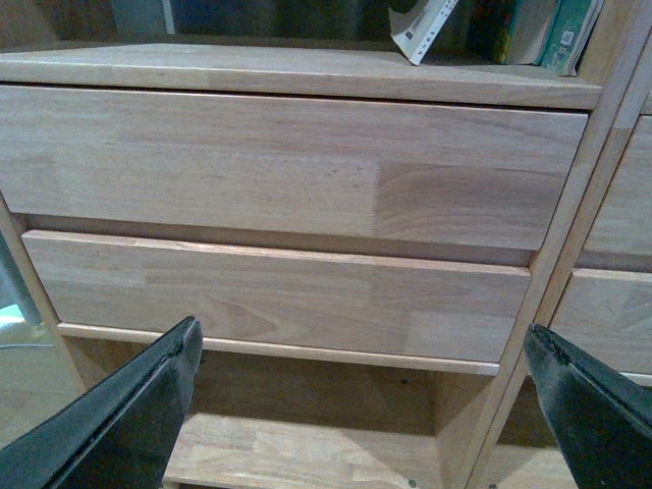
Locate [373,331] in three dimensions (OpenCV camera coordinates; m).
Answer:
(0.056, 0.095, 0.476)

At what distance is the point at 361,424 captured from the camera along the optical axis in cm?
79.9

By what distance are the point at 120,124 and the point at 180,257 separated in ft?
0.481

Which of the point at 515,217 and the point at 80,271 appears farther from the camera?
the point at 80,271

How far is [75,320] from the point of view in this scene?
523 mm

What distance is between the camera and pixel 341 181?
1.239ft

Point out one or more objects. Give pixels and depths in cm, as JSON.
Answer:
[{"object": "teal book", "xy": [558, 28], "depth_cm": 37.3}]

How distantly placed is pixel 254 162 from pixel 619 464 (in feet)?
1.137

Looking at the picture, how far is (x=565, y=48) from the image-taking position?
0.358 meters

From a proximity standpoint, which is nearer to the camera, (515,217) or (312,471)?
(515,217)

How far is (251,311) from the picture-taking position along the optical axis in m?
0.478

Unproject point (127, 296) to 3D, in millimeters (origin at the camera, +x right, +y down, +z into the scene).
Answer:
(-238, 56, 487)

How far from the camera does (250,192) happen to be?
1.292 feet

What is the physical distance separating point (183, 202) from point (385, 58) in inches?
9.99

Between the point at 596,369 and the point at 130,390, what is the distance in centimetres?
9.0

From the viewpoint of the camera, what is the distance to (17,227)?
454 mm

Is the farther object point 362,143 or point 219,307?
point 219,307

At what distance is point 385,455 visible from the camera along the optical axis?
746mm
